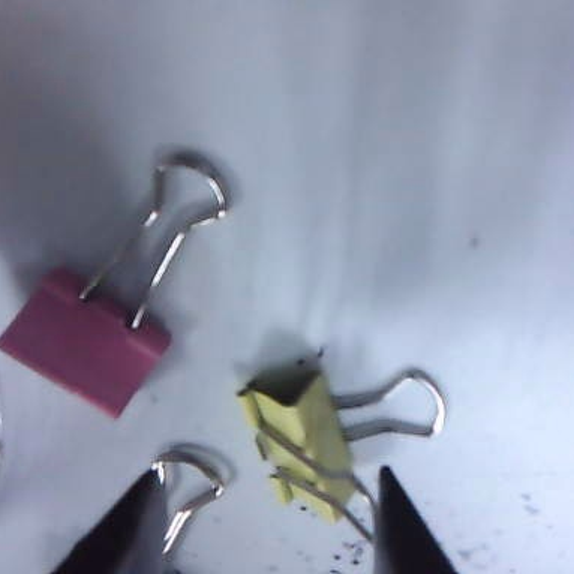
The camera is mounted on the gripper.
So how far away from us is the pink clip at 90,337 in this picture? 12.7 cm
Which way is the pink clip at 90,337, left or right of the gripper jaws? left
